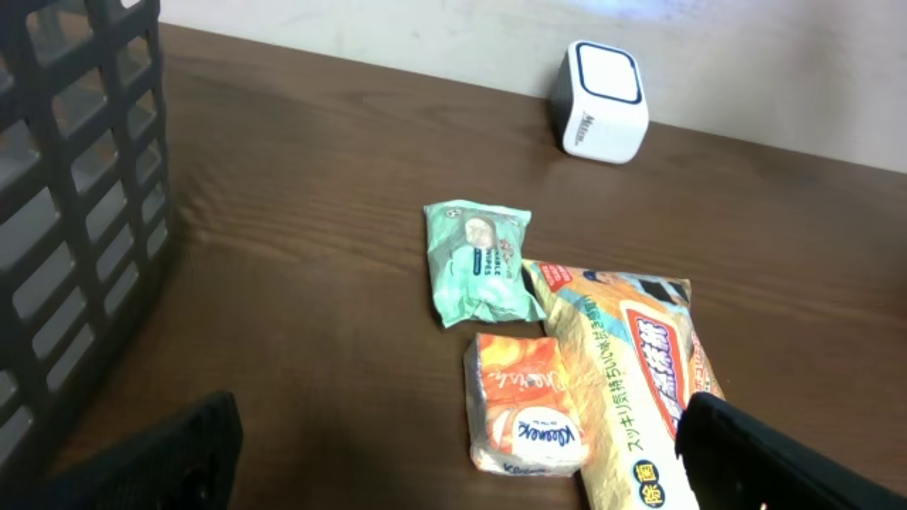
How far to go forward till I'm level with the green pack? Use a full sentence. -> Measured along the approach axis, the fingertips are short of the green pack by 0.223 meters.
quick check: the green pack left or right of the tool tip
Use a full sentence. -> From the hand's current position, the green pack is to the right.
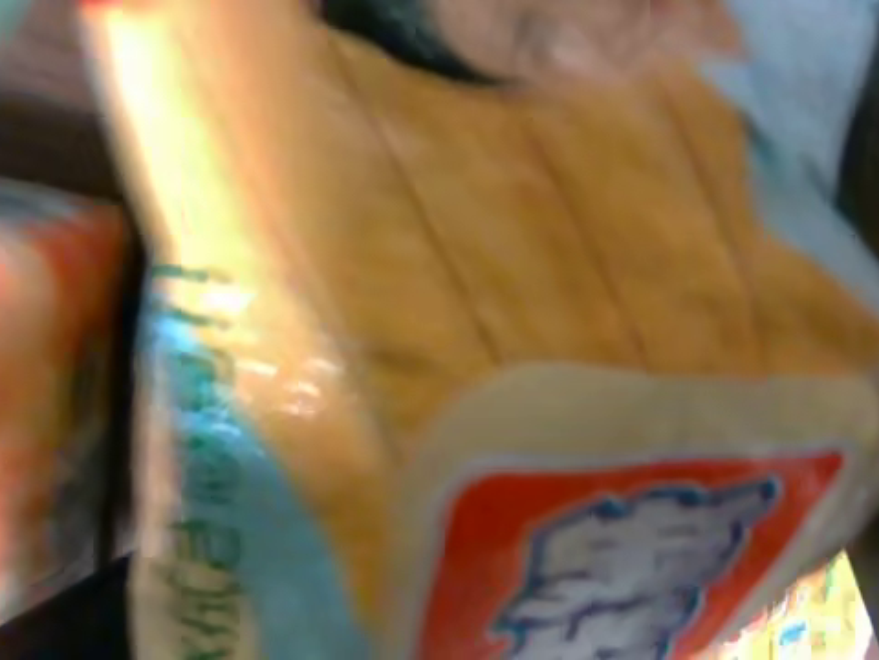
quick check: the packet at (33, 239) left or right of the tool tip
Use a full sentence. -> From the hand's current position, the packet at (33, 239) is to the left.
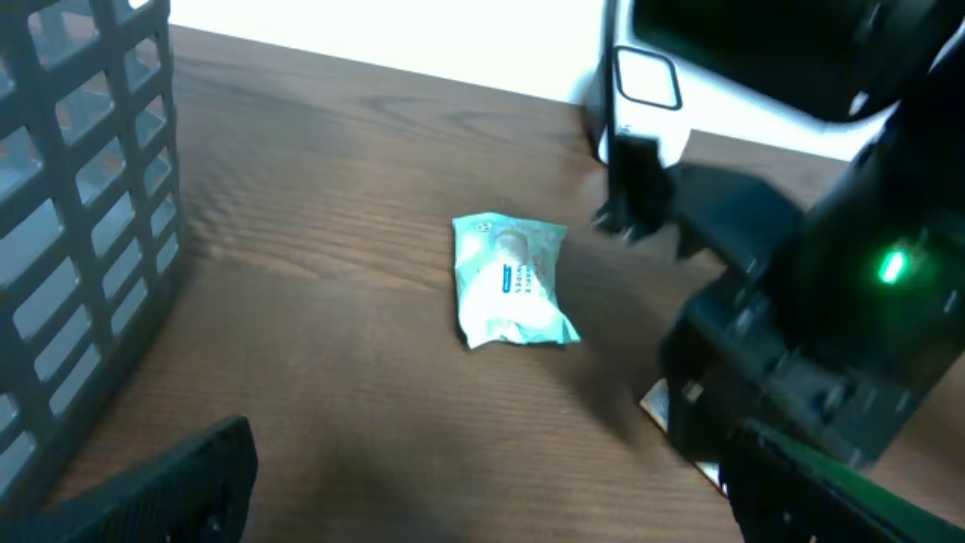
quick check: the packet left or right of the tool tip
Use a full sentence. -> From the hand's current position, the packet is to the right.
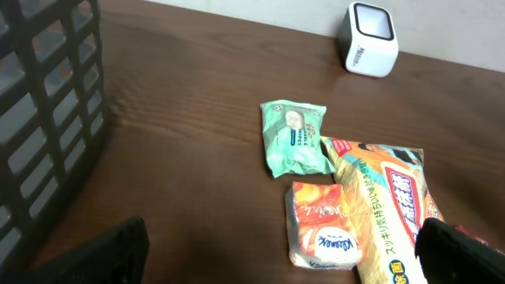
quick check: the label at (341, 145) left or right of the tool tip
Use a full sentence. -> From the hand's current position, the label at (341, 145) is to the right.
